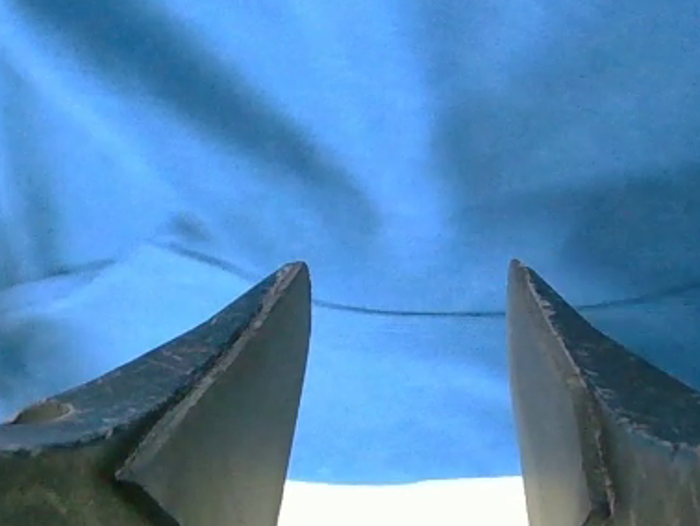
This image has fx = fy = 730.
distance from camera to point column 19, row 389, in cm?
=> 36.6 cm
Check if point column 621, row 402 is closer to camera than point column 130, row 56. (Y/N)
=> Y
Point column 308, row 45 and point column 130, row 56: distance, in cm?
=> 7.0 cm
Quick check: how far is point column 376, row 525 from point column 282, row 382, in cm?
=> 13.8 cm
How far into the scene is point column 282, row 382, counting from the camera, in cm?
=> 12.7 cm
